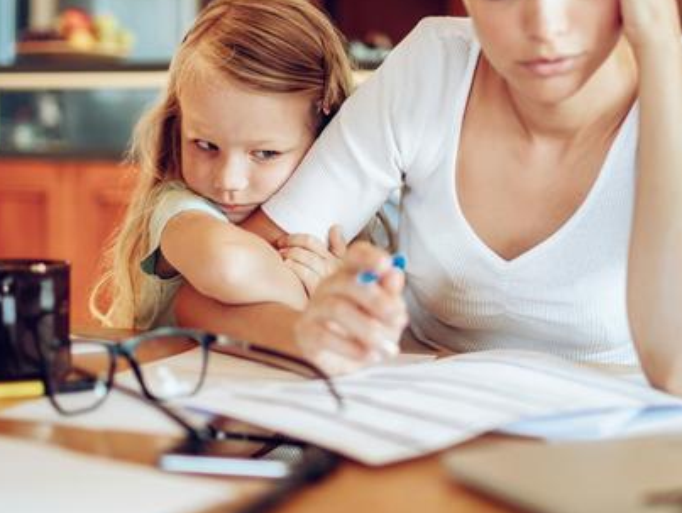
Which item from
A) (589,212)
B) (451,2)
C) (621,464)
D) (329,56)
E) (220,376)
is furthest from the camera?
(451,2)

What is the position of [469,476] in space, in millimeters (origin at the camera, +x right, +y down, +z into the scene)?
(69, 119, 609)

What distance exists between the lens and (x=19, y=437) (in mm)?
697

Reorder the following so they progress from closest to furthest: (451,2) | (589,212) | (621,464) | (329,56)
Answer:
(621,464), (589,212), (329,56), (451,2)

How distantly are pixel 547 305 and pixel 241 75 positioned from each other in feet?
1.43

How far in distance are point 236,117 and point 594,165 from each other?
407 millimetres

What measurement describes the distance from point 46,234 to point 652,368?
268 centimetres

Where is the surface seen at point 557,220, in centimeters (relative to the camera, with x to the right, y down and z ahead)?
(23, -4, 121)

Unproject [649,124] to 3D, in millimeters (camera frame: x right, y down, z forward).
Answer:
(264, -113, 964)

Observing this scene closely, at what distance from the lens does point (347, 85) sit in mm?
1456

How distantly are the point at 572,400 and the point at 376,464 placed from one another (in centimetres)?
19

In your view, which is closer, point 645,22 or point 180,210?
point 645,22

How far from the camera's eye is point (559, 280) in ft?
3.84

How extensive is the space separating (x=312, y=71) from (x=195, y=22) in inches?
7.1

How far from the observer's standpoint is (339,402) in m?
0.77

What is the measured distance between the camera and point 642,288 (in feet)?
3.14

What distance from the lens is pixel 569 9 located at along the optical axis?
0.94 meters

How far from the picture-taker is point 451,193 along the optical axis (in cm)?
124

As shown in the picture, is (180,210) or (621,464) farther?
(180,210)

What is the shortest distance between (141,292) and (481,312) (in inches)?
16.2

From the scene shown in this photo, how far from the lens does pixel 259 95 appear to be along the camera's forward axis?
130cm

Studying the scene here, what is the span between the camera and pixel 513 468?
2.00ft

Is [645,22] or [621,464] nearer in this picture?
[621,464]
